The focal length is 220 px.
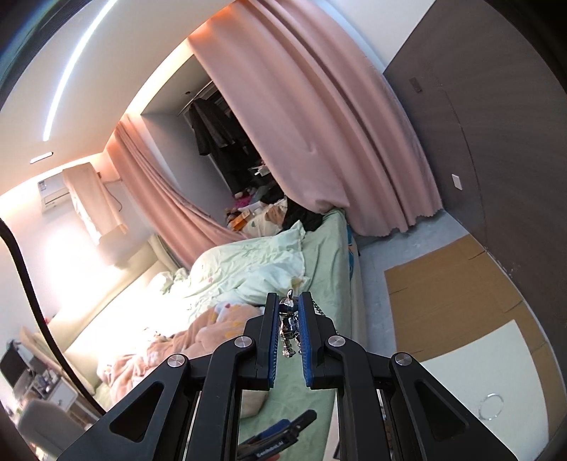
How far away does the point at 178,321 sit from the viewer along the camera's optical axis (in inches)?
46.79

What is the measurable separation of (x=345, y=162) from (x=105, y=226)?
7.252 feet

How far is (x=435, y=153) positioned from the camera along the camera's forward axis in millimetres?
1099

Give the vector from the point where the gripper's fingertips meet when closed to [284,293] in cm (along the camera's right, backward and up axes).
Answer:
(-0.8, -68.1, -14.9)

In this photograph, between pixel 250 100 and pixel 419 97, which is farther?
pixel 250 100

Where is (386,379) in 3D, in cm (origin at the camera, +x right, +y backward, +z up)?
(3.7, -6.4, -5.1)

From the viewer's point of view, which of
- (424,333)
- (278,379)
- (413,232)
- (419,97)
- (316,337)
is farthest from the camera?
(413,232)

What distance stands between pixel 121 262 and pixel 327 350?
7.771ft

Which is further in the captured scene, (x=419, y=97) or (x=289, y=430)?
(x=419, y=97)

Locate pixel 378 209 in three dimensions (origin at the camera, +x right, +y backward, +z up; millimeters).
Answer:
(678, -1504, 259)

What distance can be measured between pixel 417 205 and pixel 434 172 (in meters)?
0.29

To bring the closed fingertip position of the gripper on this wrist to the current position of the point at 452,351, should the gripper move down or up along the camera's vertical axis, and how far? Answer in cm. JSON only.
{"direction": "down", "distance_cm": 18.4}

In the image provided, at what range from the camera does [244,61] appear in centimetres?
118.8

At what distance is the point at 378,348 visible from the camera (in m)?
0.89

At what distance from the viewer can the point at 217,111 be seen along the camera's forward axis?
77.50 inches

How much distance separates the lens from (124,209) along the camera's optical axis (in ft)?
6.42

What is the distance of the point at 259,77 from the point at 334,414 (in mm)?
1832

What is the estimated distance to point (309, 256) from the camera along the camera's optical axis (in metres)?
1.11

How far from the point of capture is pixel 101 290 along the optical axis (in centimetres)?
143.7

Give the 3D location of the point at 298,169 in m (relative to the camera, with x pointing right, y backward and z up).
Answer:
(0.079, -1.431, 0.510)

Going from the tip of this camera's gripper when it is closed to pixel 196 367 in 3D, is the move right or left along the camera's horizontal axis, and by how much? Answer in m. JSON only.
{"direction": "left", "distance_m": 0.036}

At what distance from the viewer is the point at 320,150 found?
1.43 meters

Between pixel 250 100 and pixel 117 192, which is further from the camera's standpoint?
pixel 117 192

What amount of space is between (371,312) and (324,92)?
4.704 feet

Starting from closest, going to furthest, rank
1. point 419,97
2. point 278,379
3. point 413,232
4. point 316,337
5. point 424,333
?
point 316,337, point 278,379, point 424,333, point 419,97, point 413,232

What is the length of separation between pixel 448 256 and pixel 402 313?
0.48 metres

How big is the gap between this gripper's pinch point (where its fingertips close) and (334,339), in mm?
54
